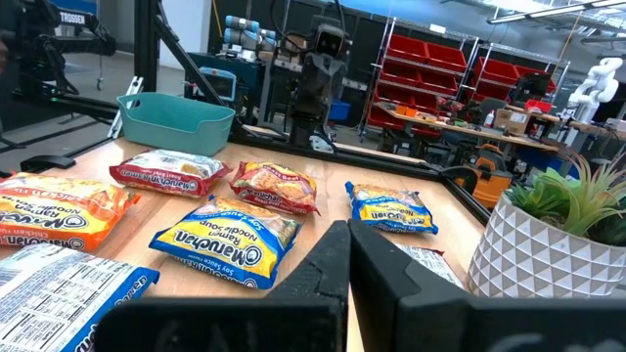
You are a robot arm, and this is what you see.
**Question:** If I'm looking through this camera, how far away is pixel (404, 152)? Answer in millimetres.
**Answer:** roughly 2964mm

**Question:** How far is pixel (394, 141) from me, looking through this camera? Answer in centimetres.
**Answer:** roughly 300.7cm

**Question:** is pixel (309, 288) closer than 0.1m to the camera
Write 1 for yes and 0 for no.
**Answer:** 1

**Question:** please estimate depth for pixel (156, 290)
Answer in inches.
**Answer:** roughly 11.5in

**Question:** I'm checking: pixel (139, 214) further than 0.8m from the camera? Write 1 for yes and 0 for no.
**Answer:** 0

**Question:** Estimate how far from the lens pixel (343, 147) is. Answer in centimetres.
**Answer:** roughly 83.0cm

